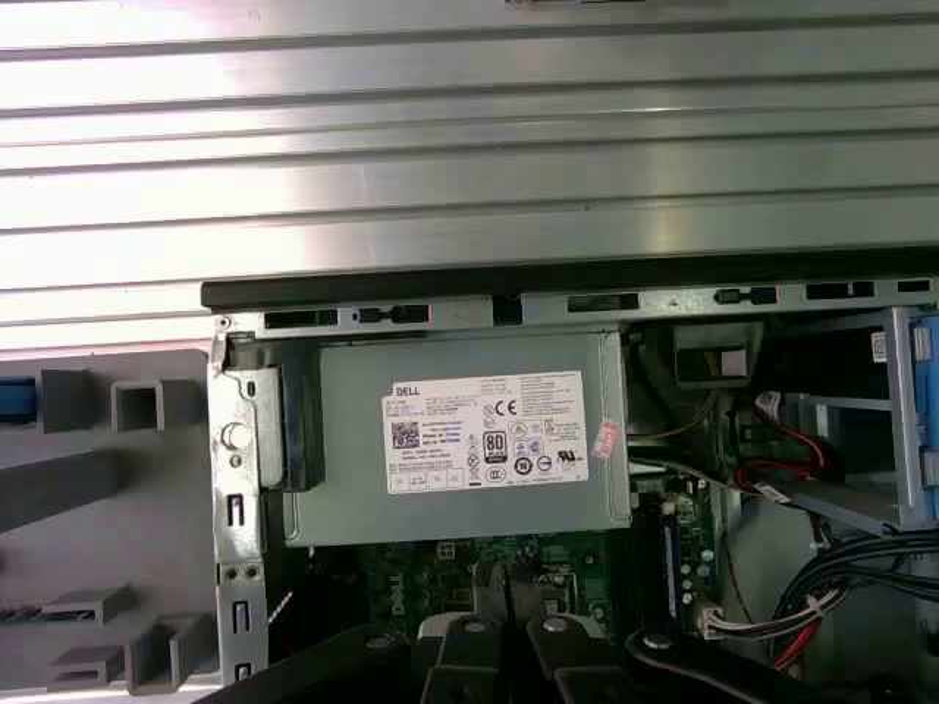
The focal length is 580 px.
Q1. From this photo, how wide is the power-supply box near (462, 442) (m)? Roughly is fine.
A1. Approximately 0.08 m.

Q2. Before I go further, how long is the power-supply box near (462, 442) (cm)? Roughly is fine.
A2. Around 12 cm, longest side.

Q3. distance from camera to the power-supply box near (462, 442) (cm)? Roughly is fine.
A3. About 22 cm from the camera.

